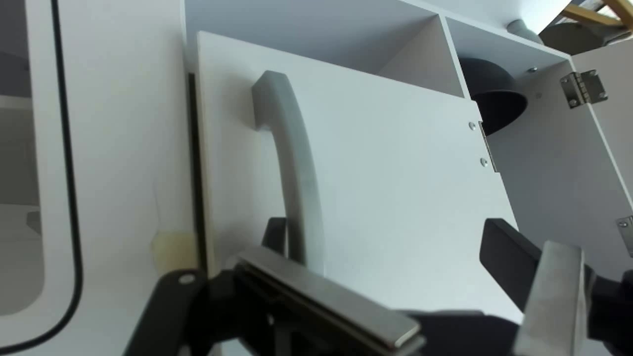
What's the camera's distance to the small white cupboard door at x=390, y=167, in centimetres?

23.1 centimetres.

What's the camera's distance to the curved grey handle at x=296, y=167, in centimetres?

14.8 centimetres.

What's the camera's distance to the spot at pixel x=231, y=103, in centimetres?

18.7 centimetres.

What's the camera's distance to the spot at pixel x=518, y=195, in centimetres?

52.8 centimetres.

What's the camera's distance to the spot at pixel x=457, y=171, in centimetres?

26.4 centimetres.

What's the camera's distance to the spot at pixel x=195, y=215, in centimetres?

16.7 centimetres.

